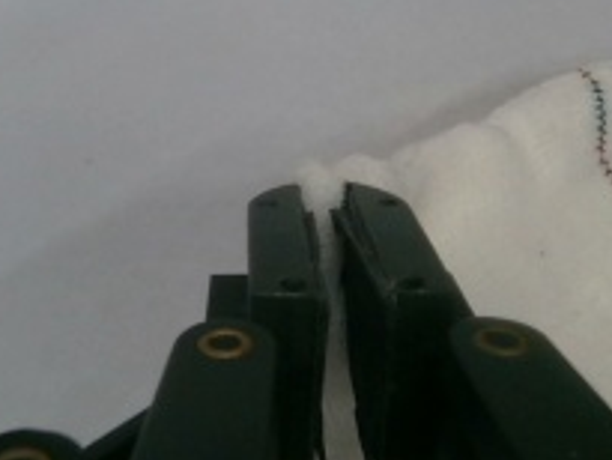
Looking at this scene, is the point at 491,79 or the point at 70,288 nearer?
the point at 70,288

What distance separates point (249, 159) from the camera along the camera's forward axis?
0.159 metres

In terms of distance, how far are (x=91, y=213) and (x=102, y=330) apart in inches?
1.08

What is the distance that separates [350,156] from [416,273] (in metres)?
0.089

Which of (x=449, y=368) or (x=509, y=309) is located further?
(x=509, y=309)

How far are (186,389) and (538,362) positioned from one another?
1.36 inches

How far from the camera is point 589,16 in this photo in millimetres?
204

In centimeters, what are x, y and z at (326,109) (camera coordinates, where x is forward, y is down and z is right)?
(17.0, -3.2, 0.5)

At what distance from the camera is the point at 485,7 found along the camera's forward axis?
197 mm

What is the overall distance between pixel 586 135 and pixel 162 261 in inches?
3.91

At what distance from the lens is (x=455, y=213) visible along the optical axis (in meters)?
0.127

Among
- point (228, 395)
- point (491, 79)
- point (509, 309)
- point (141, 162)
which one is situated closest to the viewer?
point (228, 395)

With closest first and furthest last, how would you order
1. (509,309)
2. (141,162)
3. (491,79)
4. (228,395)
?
(228,395)
(509,309)
(141,162)
(491,79)

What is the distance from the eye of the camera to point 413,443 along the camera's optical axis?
0.080 meters

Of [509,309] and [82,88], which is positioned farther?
[82,88]

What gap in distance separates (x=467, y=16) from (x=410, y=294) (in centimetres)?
14.3

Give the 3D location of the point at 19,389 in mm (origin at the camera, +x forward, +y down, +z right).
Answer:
(126, 32, -57)

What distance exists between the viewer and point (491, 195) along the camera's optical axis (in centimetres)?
13.0

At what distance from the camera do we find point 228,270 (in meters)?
0.145

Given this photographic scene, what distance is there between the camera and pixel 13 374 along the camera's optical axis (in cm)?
12.7

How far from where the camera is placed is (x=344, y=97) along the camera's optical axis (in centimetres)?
17.2

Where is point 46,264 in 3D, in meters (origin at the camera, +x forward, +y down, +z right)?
(0.138, 0.008, -0.057)

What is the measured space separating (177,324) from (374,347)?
2.65 inches
